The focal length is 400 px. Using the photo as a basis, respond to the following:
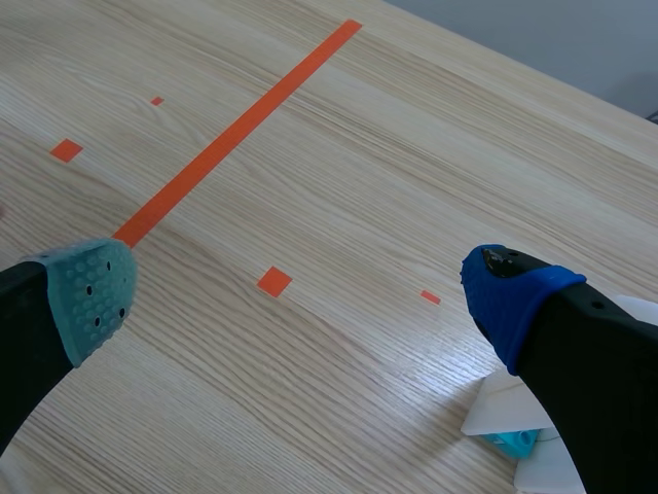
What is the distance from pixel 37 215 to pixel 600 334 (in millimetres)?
372

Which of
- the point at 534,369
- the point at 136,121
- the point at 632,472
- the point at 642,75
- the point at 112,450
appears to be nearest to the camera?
the point at 632,472

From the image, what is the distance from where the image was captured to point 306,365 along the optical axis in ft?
0.93

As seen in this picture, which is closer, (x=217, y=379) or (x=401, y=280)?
(x=217, y=379)

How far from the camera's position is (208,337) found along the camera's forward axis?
28.3 cm

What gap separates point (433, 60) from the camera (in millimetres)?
460

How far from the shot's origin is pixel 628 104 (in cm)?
140.4

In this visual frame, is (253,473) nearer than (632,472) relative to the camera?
No

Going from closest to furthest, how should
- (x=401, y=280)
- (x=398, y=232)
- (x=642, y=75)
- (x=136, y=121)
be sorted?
1. (x=401, y=280)
2. (x=398, y=232)
3. (x=136, y=121)
4. (x=642, y=75)

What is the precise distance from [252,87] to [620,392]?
15.98 inches

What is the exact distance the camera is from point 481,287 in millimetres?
103

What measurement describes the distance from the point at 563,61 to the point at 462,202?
1228 millimetres

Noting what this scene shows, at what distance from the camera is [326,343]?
29.2cm

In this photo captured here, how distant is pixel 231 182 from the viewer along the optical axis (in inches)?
13.67

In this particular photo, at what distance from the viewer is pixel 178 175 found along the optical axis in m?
0.34

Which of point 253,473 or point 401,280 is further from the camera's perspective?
point 401,280

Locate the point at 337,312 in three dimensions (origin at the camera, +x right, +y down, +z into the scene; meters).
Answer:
(0.002, 0.051, 0.303)

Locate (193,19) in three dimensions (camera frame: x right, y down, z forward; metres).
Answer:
(-0.159, -0.252, 0.445)

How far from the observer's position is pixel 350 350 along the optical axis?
0.29 m

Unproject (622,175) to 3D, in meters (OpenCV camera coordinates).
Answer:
(0.296, -0.072, 0.410)

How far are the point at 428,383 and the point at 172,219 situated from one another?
0.767 feet

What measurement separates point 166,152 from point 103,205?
0.07 metres

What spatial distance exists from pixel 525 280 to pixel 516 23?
137.9 cm
